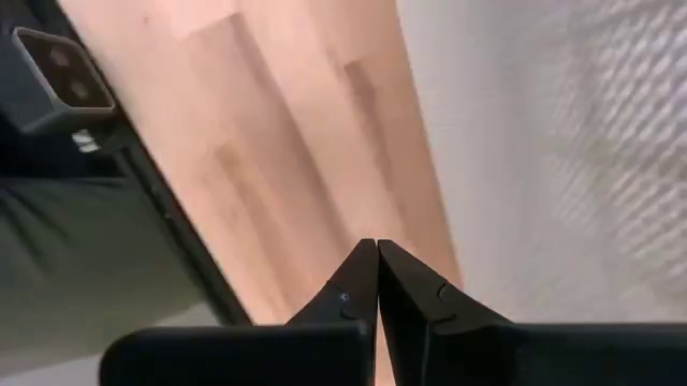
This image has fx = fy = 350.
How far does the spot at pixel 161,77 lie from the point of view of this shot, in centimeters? Its depth is about 23.7 cm.
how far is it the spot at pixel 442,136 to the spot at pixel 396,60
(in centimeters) Around 6.4 cm, point to point.
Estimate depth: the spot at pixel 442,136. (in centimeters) 25.9 cm.
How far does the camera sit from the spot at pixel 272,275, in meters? 0.275 m or so.
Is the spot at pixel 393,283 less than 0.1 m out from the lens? yes
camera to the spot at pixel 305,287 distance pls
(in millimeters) Around 280 mm.
